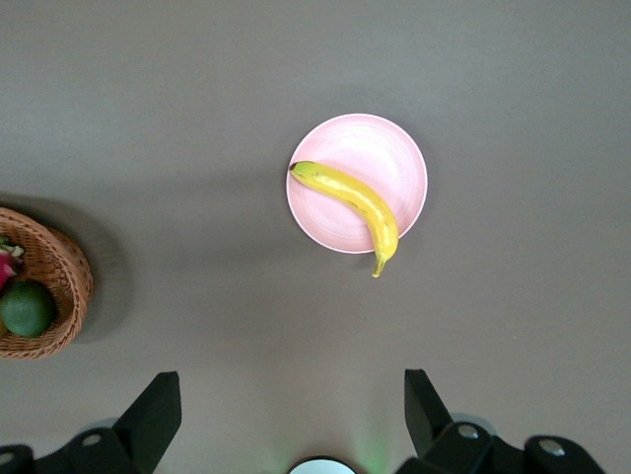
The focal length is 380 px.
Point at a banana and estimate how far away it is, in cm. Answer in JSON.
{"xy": [318, 177], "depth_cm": 52.0}
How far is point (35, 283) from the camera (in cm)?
58.4
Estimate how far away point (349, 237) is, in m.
0.573
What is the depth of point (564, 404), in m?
0.657
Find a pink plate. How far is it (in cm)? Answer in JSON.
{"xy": [365, 145], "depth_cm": 54.0}
